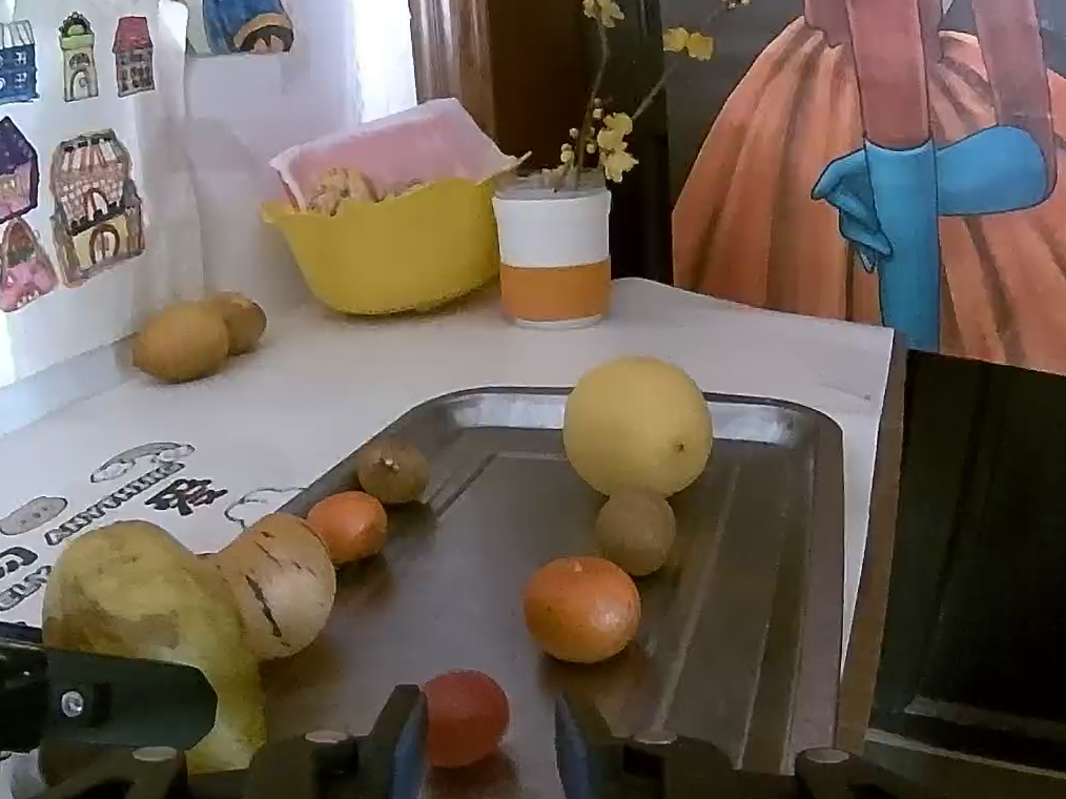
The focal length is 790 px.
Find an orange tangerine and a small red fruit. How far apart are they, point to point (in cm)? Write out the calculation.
Orange tangerine: at (581, 610), depth ≈ 20.9 cm
Small red fruit: at (464, 718), depth ≈ 17.2 cm
Difference across the image ≈ 3.6 cm
Depth difference = 20.9 − 17.2 = 3.7 cm
Distance = √(difference across the image² + depth difference²) = √(3.6² + 3.7²) = 5.2 cm
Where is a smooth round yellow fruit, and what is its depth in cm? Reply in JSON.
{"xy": [637, 426], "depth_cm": 27.5}
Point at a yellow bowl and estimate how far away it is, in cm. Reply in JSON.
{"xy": [395, 255], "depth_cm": 53.7}
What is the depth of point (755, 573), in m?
0.248
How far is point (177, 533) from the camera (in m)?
0.316
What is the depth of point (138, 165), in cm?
48.4
